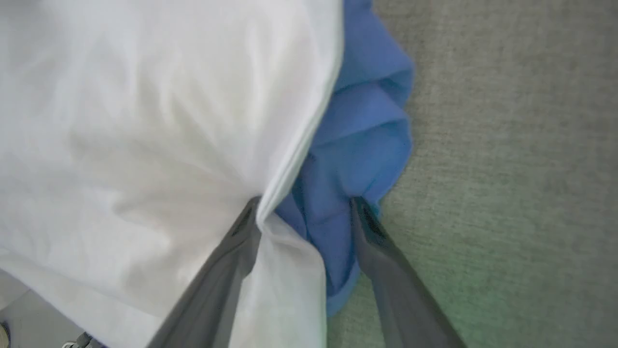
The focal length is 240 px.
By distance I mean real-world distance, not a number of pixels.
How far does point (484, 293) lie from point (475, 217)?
1.04 inches

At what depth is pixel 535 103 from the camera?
0.240ft

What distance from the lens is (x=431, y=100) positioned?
8.1 centimetres

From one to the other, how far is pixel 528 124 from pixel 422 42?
44 mm

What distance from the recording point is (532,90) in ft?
0.241

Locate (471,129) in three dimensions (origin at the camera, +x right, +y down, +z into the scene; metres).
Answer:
(0.054, -0.014, 0.078)

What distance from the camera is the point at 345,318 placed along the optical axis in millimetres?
97

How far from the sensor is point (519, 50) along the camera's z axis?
0.074 meters

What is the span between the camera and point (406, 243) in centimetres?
8.6

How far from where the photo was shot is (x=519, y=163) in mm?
75

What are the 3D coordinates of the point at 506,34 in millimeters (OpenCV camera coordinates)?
(65, -46, 75)

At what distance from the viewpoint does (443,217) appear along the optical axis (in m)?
0.081

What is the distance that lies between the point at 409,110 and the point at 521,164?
0.128 feet

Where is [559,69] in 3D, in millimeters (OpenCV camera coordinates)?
(80, -33, 71)

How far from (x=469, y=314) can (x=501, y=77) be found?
82mm

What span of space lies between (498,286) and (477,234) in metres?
0.019

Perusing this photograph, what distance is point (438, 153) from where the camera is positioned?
81mm
